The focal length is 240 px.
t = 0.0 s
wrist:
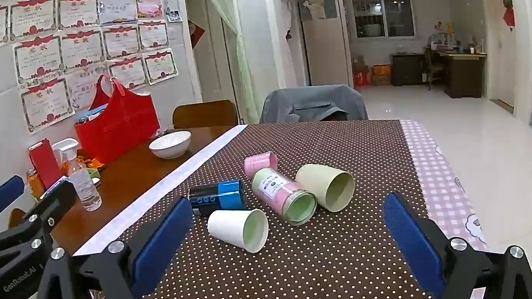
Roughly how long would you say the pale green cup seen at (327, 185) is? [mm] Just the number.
119
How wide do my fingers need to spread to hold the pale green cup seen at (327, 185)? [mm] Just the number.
68
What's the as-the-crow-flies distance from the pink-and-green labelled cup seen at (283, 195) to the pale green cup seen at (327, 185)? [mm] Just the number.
76
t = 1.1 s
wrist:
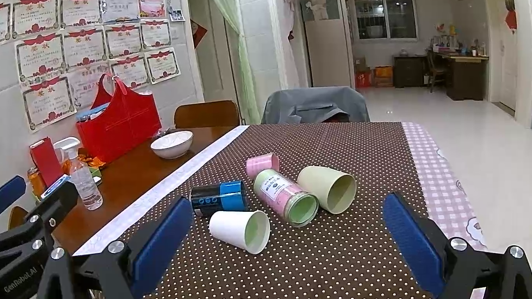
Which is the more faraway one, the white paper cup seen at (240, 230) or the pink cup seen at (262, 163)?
pink cup
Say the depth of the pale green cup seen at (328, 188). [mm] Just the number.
398
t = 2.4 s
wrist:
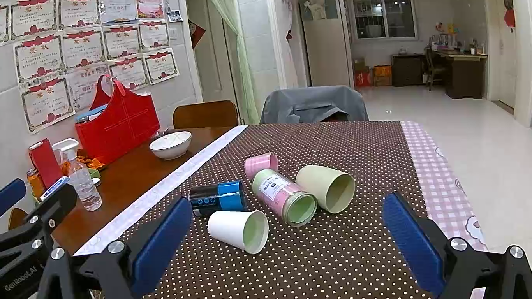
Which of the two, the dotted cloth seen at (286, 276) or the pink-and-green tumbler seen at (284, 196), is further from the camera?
pink-and-green tumbler
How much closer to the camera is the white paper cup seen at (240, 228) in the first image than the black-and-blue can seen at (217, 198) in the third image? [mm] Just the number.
102
